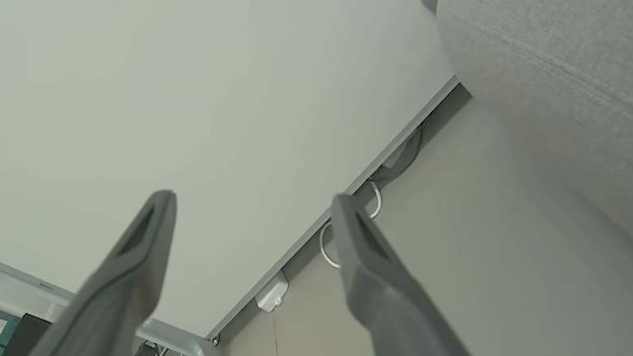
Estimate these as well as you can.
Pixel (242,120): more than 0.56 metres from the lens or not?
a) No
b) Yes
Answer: b
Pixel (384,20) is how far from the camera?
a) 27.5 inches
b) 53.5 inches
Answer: a
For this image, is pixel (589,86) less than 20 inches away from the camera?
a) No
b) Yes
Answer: b
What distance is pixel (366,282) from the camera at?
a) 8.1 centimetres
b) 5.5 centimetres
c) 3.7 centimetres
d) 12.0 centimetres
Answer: a
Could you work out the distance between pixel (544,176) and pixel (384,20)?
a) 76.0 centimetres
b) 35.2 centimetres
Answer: b
